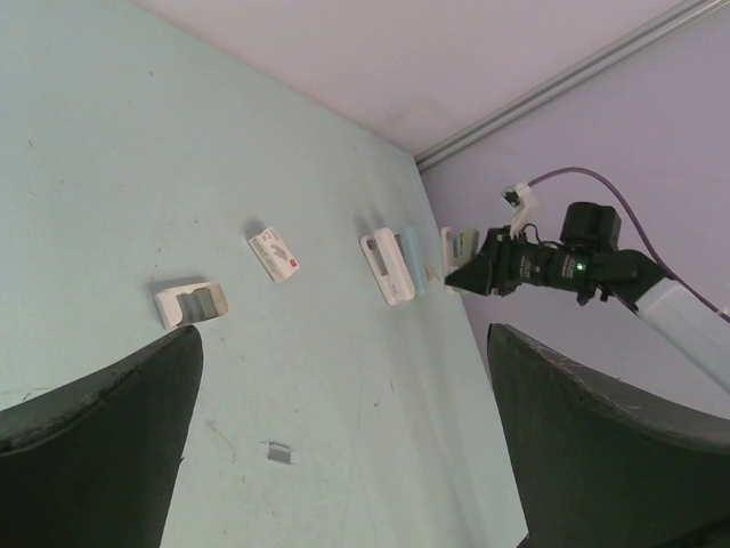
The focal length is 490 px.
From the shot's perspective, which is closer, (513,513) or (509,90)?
(513,513)

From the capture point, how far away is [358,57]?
68.0 cm

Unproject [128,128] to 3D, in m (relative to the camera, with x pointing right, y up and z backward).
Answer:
(-0.213, 0.131, -0.432)

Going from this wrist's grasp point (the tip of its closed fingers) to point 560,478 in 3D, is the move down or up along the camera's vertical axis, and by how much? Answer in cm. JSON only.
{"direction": "down", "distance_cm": 2.3}

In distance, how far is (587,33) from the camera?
2.581ft

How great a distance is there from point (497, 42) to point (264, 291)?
1.742 feet

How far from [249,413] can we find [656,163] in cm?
74.9

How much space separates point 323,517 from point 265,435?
99 millimetres

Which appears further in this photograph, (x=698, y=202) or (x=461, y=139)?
(x=461, y=139)

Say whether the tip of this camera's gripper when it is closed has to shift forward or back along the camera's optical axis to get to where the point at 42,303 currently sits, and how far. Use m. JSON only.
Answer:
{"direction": "forward", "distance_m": 0.170}

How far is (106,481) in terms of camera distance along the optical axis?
0.09 meters

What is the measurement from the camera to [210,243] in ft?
1.52

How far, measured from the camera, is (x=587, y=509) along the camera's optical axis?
0.291 ft

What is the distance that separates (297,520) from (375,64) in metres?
0.59

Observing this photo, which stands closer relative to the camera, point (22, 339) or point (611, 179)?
point (22, 339)

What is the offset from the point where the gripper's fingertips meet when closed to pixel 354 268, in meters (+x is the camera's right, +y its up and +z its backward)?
(-0.009, 0.025, -0.505)

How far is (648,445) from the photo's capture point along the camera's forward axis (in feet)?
0.23

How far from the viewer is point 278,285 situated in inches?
20.46

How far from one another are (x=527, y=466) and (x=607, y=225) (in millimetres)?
611

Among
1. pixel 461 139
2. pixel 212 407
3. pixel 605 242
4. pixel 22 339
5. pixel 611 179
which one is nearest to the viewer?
pixel 22 339

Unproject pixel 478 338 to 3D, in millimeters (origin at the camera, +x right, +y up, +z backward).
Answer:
(212, -121, -928)

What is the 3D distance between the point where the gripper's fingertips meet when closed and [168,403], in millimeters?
54

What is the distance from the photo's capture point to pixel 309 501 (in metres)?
0.44

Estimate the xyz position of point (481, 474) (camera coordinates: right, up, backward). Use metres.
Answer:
(0.173, -0.298, -0.731)

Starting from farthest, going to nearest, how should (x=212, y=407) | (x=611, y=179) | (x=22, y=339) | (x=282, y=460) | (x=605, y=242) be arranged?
(x=611, y=179), (x=605, y=242), (x=282, y=460), (x=212, y=407), (x=22, y=339)

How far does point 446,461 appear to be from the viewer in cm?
66.2
